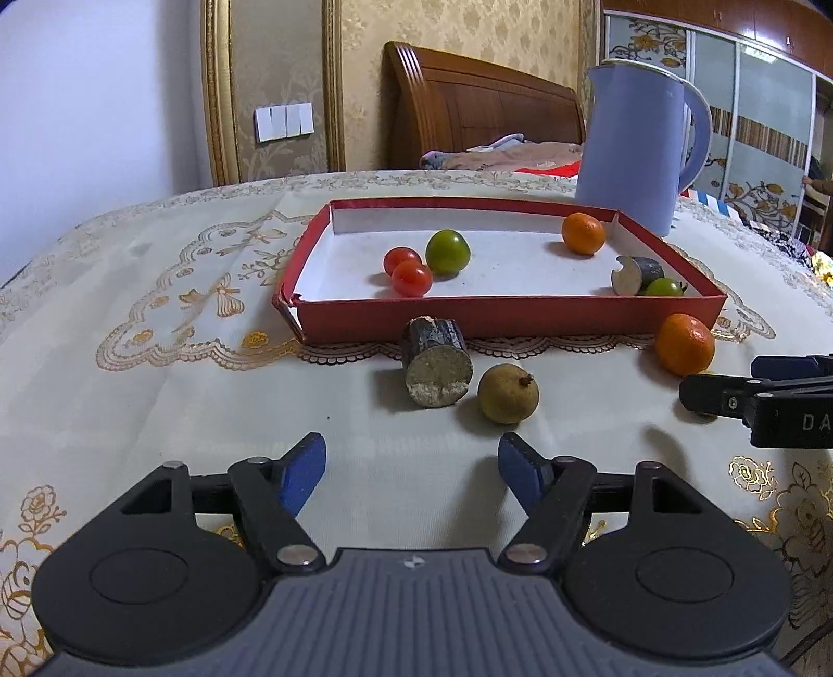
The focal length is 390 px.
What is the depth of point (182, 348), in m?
0.226
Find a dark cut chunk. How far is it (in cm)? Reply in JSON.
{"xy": [638, 274], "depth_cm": 26.0}
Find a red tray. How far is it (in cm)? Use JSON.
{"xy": [500, 315], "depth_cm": 22.2}
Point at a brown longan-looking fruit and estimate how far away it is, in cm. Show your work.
Location: (508, 393)
Edges: (477, 394), (539, 394)
Size in pixels = 539 - 477 = 62 px
Physical size ≈ 2.9 cm
Depth = focal length × physical size / size in pixels = 390 × 2.9 / 62 = 18.2 cm
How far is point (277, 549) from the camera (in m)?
0.061
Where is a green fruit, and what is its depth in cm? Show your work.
Location: (448, 252)
Edges: (434, 233), (458, 272)
Size in pixels = √((458 - 434)² + (272 - 233)²) = 46 px
Physical size ≈ 3.6 cm
Depth = focal length × physical size / size in pixels = 390 × 3.6 / 46 = 30.5 cm
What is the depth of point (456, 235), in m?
0.293
